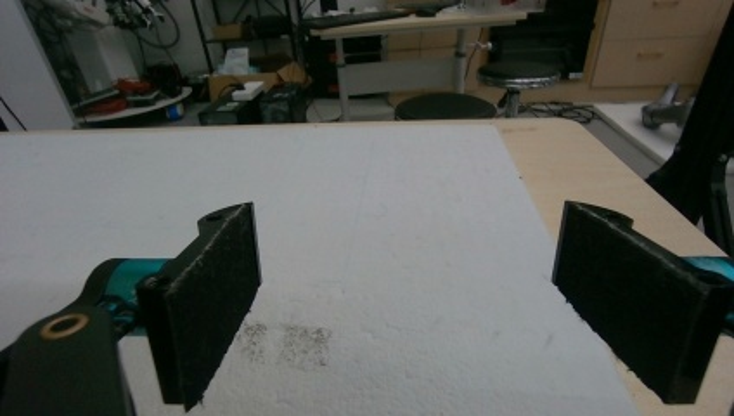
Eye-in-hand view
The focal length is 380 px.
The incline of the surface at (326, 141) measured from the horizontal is 2°.
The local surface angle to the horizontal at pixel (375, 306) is 0°.
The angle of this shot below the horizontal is 30°.
